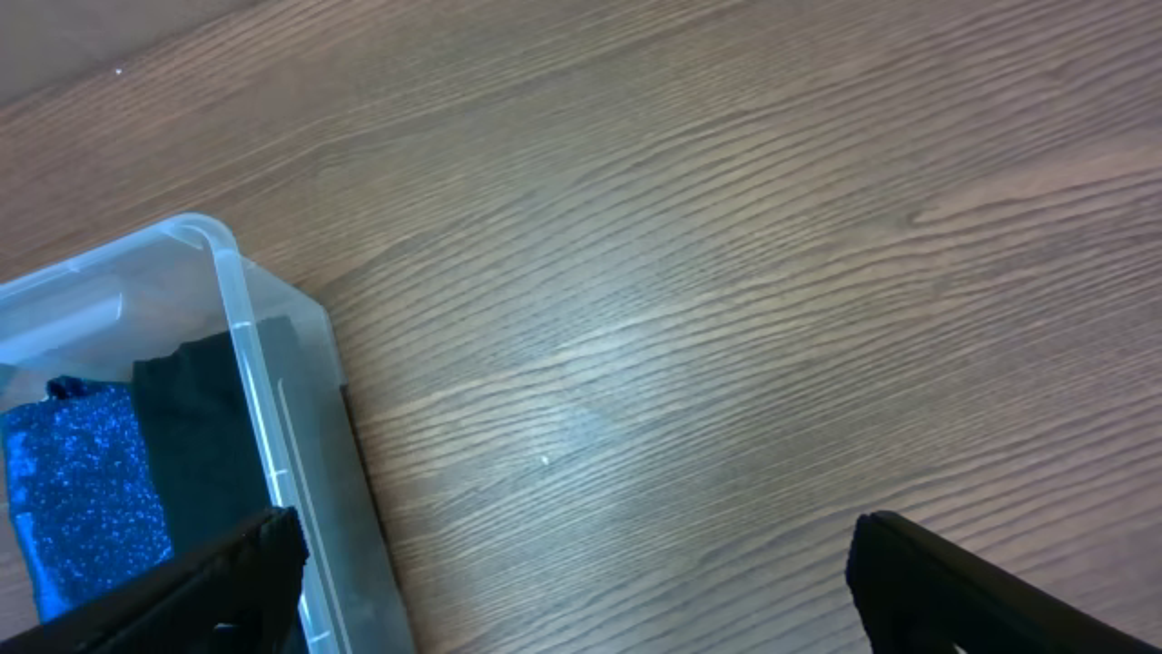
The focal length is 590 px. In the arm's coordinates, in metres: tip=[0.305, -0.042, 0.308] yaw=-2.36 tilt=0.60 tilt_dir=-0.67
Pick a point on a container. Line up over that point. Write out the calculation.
Container: at (102, 311)
Spot straight below the gripper: (615, 449)
Offset right in the picture ~ -0.318 m
Offset up in the picture ~ 0.084 m
Picture right, in the arm's axes = (cos(yaw), sin(yaw)) = (cos(-2.36), sin(-2.36)) = (-0.710, -0.704)
Picture up, in the arm's axes = (-sin(yaw), cos(yaw)) = (0.704, -0.710)
Move = offset right * picture right + offset up * picture up = -0.318 * (-0.710, -0.704) + 0.084 * (0.704, -0.710) = (0.285, 0.164) m
Goal = tip + move = (0.305, -0.042) + (0.285, 0.164) = (0.590, 0.122) m
Length of the move = sqrt(0.285**2 + 0.164**2) = 0.329 m
Lined up to begin with (within 0.02 m)? 0.329 >= 0.02, so no
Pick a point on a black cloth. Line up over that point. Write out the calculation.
Black cloth: at (187, 393)
Spot straight below the gripper: (615, 449)
Offset right in the picture ~ -0.255 m
Offset up in the picture ~ 0.034 m
Picture right, in the arm's axes = (cos(yaw), sin(yaw)) = (cos(-2.36), sin(-2.36)) = (-0.710, -0.704)
Picture up, in the arm's axes = (-sin(yaw), cos(yaw)) = (0.704, -0.710)
Move = offset right * picture right + offset up * picture up = -0.255 * (-0.710, -0.704) + 0.034 * (0.704, -0.710) = (0.205, 0.155) m
Goal = tip + move = (0.305, -0.042) + (0.205, 0.155) = (0.510, 0.113) m
Length of the move = sqrt(0.205**2 + 0.155**2) = 0.257 m
Lined up to begin with (within 0.02 m)? 0.257 >= 0.02, so no
